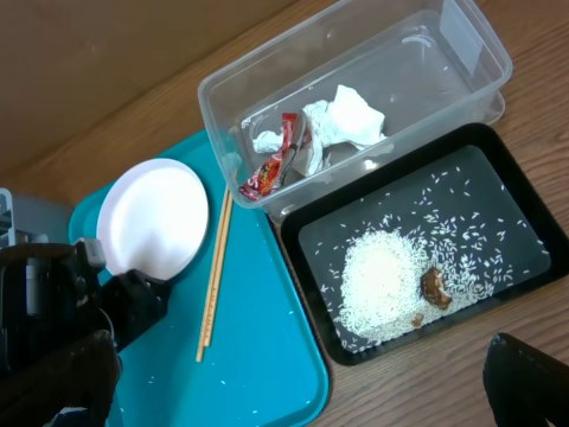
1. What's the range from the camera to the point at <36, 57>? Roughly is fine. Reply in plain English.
520 millimeters from the camera.
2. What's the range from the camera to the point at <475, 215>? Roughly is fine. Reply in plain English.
431 millimeters from the camera.
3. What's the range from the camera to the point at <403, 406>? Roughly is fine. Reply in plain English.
412 millimeters from the camera.
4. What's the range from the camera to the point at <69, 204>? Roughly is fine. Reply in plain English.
644 millimeters from the camera.
